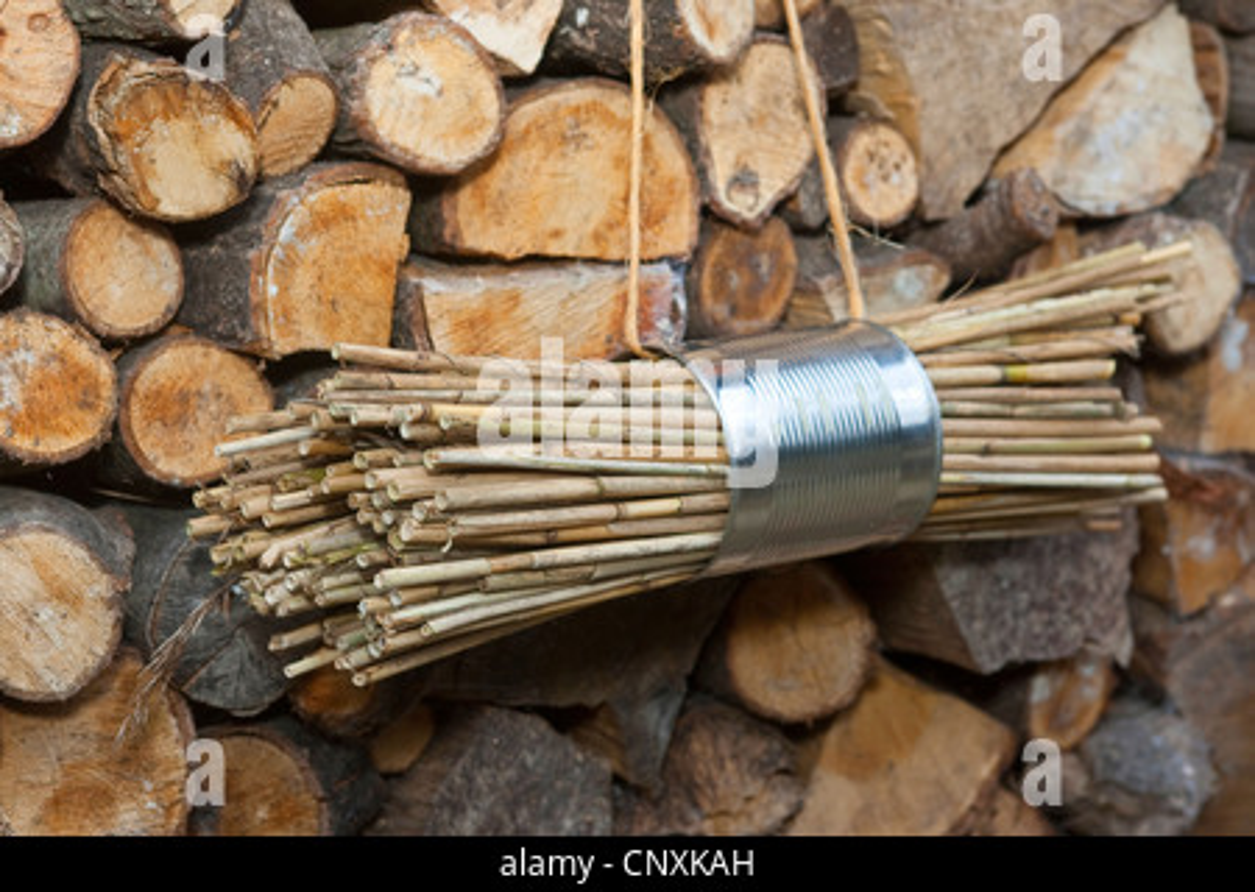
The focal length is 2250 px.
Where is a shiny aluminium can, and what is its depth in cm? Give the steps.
Position in the image: (821, 441)
Edge pixels: (801, 558), (843, 324)
Apparent size = sqrt((843 - 801)^2 + (558 - 324)^2) = 238 px
Physical size: about 8.1 cm
Depth = focal length * physical size / apparent size = 2250 * 8.1 / 238 = 76.6 cm
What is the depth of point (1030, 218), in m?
0.872
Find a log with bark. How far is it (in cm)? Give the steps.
Position in the image: (1002, 597)
Edge pixels: (868, 600), (1122, 595)
Apparent size = sqrt((1122 - 868)^2 + (600 - 595)^2) = 254 px
Physical size: about 10.3 cm
Depth = focal length * physical size / apparent size = 2250 * 10.3 / 254 = 91.2 cm
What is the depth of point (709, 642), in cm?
90.9
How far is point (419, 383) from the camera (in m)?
0.720
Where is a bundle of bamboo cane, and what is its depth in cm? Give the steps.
Position in the image: (642, 469)
Edge pixels: (199, 536), (1169, 302)
Apparent size = sqrt((1169 - 199)^2 + (536 - 302)^2) = 998 px
Physical size: about 32.6 cm
Depth = focal length * physical size / apparent size = 2250 * 32.6 / 998 = 73.5 cm
